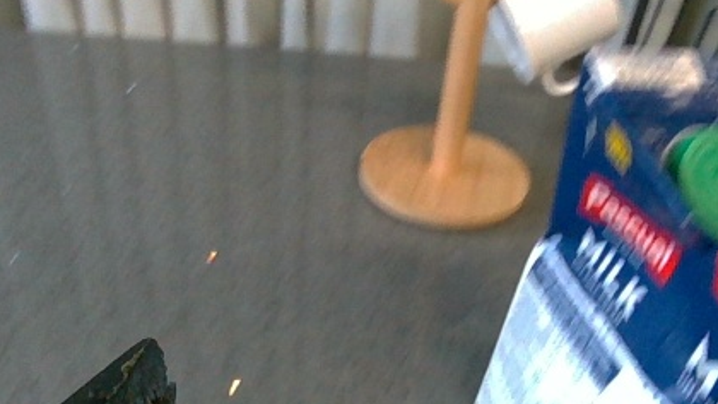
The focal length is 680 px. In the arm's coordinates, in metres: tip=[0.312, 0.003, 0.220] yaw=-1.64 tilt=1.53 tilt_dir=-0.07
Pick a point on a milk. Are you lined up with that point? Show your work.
Milk: at (636, 297)
Where the gripper would land if it went straight down: below the image
Offset right in the image ~ 0.090 m
Offset up in the image ~ 0.110 m
Image right, in the arm's axes = (cos(yaw), sin(yaw)) = (cos(-1.64), sin(-1.64)) = (-0.069, -0.998)
Image up, in the arm's axes = (-sin(yaw), cos(yaw)) = (0.998, -0.069)
Move = offset right * image right + offset up * image up = 0.090 * (-0.069, -0.998) + 0.110 * (0.998, -0.069) = (0.104, -0.097) m
Goal = tip + move = (0.312, 0.003) + (0.104, -0.097) = (0.416, -0.094) m
Length of the move = sqrt(0.104**2 + (-0.097)**2) = 0.142 m
Lined up (within 0.02 m)? 0.142 >= 0.02, so no
